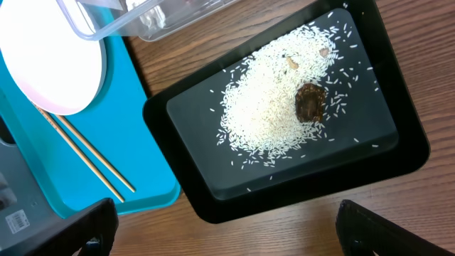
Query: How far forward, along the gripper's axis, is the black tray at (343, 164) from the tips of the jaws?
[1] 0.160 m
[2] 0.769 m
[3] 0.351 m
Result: [1] 0.160 m
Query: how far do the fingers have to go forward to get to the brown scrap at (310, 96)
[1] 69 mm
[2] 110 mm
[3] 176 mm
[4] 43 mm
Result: [3] 176 mm
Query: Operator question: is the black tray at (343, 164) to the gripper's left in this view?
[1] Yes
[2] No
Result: [2] No
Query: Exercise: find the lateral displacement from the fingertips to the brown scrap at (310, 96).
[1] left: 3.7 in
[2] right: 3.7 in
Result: [2] right: 3.7 in
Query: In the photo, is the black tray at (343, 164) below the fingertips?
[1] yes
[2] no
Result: [2] no
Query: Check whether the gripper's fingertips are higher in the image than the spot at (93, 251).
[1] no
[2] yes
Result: [2] yes
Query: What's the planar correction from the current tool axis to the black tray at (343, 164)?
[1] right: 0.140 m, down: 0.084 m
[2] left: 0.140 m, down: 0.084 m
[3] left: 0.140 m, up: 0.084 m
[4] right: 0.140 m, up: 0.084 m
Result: [1] right: 0.140 m, down: 0.084 m
